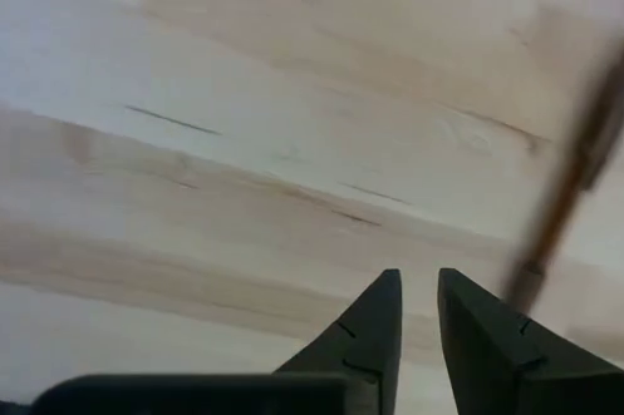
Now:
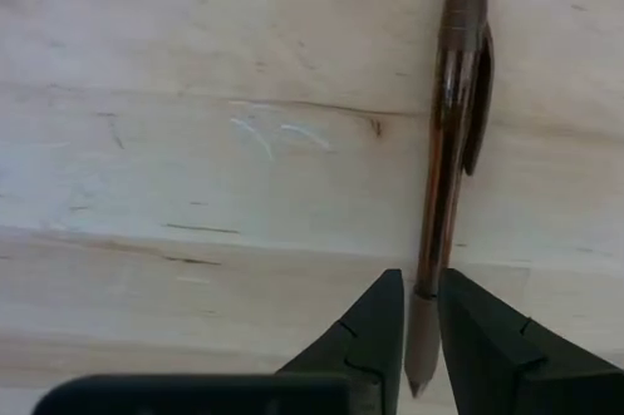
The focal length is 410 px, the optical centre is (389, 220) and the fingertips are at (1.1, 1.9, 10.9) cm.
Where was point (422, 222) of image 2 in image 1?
[540, 220]
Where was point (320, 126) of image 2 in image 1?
[497, 138]
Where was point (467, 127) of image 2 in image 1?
[601, 160]
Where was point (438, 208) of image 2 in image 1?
[558, 213]
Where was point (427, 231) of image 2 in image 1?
[546, 226]
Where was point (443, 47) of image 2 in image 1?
[604, 105]
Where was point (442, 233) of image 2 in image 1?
[557, 230]
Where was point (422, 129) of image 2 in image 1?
[562, 155]
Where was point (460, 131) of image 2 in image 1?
[594, 161]
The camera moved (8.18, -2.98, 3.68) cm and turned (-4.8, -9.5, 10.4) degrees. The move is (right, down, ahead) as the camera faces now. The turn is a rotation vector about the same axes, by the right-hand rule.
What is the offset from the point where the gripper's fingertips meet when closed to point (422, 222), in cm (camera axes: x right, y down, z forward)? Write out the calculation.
In image 1: (540, 220)
Lens distortion: small
With the camera's turn undone = (540, 220) rotated by (4.8, 9.5, -10.4) degrees = (618, 148)
Parallax in x = 618 − 422 = 196 px
Pixels from centre = 618 − 389 = 229 px
Depth = (focal length × move right − pixels from centre × move ahead) ÷ parallax = (410 × 8.18 − 229 × 3.68) ÷ 196 = (3353.8 − 842.72) ÷ 196 = 2511.08 ÷ 196 = 12.8 cm
Right of the camera = (x − centre x) × depth ÷ focal length = (422 − 389) × 12.8 ÷ 410 = 1.0 cm
Down from the camera = (y − centre y) × depth ÷ focal length = (222 − 220) × 12.8 ÷ 410 = 0.1 cm
From the fingertips = (right, down, depth) − fingertips = (1.0, 0.1, 12.8) − (1.1, 1.9, 10.9) = (-0.1, -1.8, 1.9) cm
Would closing now pinch that exact spot? no
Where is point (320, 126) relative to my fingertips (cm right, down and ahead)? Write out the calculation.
In image 1: (497, 138)
Lens distortion: small
With the camera's turn undone = (497, 138) rotated by (4.8, 9.5, -10.4) degrees = (555, 69)
Parallax in x = 555 − 320 = 235 px
Pixels from centre = 555 − 389 = 166 px
Depth = (focal length × move right − pixels from centre × move ahead) ÷ parallax = (410 × 8.18 − 166 × 3.68) ÷ 235 = (3353.8 − 610.88) ÷ 235 = 2742.92 ÷ 235 = 11.7 cm
Right of the camera = (x − centre x) × depth ÷ focal length = (320 − 389) × 11.7 ÷ 410 = -2.0 cm
Down from the camera = (y − centre y) × depth ÷ focal length = (126 − 220) × 11.7 ÷ 410 = -2.7 cm
From the fingertips = (right, down, depth) − fingertips = (-2.0, -2.7, 11.7) − (1.1, 1.9, 10.9) = (-3.1, -4.6, 0.8) cm
Would closing now pinch that exact spot? no
